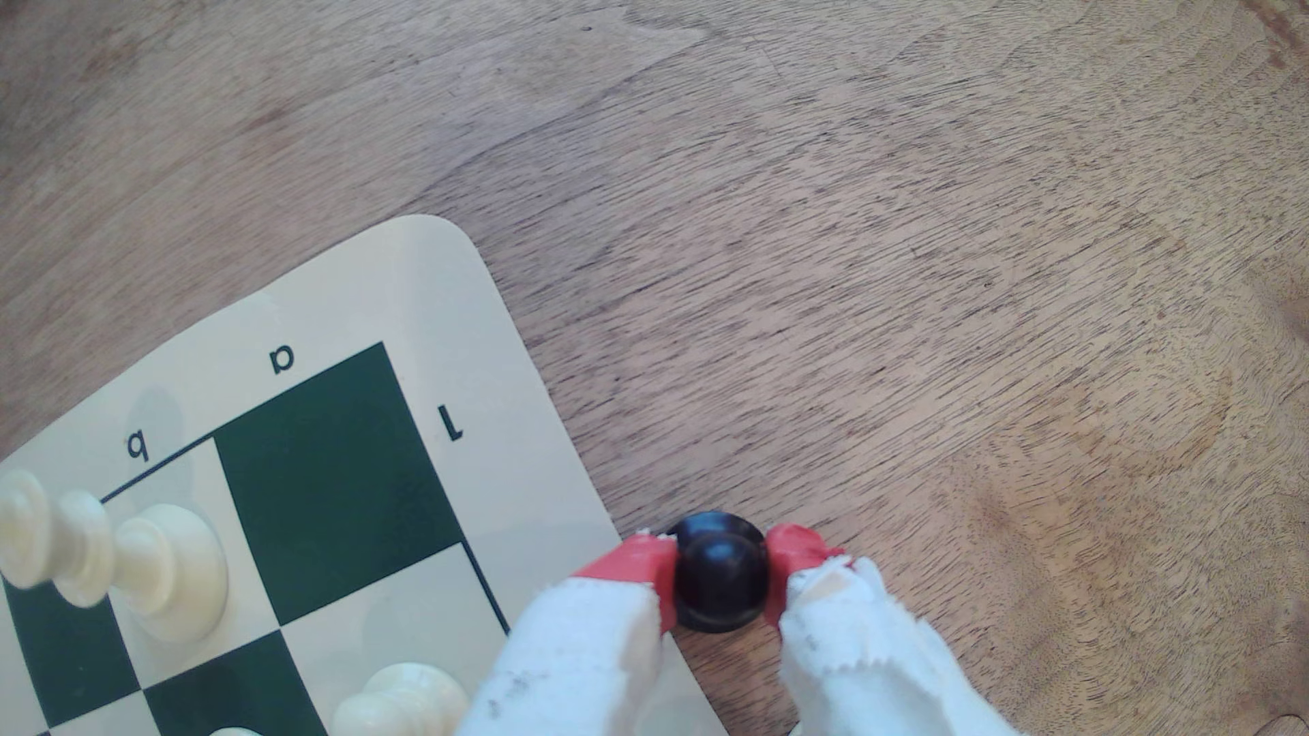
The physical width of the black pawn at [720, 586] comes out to 13 millimeters.
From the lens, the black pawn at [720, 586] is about 111 millimeters away.
